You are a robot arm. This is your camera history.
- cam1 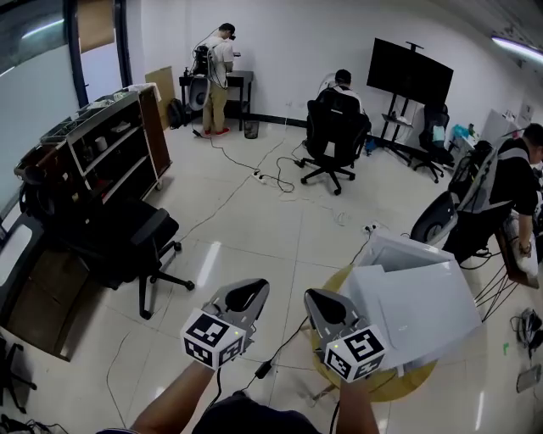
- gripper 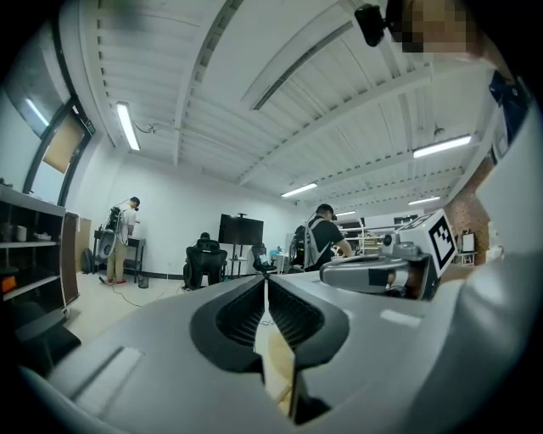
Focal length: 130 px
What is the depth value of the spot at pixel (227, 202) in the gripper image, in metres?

3.51 metres

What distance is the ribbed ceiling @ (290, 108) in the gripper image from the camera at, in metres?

1.51 metres

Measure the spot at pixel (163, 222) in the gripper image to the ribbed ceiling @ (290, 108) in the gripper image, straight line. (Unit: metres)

3.31 metres

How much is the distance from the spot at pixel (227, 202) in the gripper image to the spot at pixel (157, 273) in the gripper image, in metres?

2.50 metres

